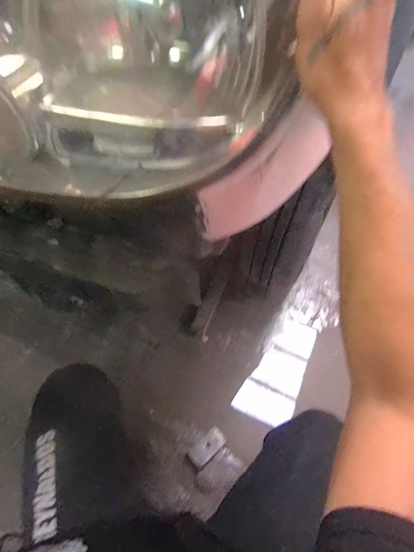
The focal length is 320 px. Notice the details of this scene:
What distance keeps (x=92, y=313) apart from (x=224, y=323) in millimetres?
413

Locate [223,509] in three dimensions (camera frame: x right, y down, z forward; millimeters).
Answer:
(30, 425, 581)

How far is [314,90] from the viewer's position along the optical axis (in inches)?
9.74

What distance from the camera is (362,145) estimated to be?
0.806ft

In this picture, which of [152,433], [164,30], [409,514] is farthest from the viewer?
[152,433]

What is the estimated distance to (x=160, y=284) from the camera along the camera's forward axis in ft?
3.278

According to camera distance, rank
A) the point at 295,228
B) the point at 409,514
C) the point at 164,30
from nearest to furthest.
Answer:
the point at 409,514
the point at 164,30
the point at 295,228

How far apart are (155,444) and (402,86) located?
210.7 cm

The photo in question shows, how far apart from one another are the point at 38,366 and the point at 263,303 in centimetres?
69.1

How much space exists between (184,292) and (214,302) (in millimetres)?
98

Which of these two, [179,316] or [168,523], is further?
[179,316]

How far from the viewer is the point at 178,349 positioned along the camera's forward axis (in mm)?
961

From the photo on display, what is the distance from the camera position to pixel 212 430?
83.1cm

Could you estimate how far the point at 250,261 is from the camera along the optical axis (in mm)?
974

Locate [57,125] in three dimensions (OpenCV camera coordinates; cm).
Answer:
(-14.3, -14.4, 30.3)

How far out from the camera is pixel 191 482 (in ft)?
2.560

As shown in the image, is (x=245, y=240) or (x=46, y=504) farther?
(x=245, y=240)

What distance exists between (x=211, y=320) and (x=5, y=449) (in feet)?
2.073

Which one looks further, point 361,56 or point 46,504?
point 46,504

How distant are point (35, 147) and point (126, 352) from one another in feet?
2.382

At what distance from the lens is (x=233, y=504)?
578 millimetres

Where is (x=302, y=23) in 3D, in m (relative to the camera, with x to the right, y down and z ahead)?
(0.067, -0.179, 0.226)

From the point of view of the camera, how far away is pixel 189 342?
968 millimetres
